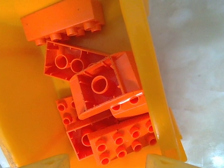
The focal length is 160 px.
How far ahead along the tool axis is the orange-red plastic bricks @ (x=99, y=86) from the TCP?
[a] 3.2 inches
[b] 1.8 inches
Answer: [b]
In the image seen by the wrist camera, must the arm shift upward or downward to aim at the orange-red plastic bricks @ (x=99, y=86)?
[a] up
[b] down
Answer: [a]
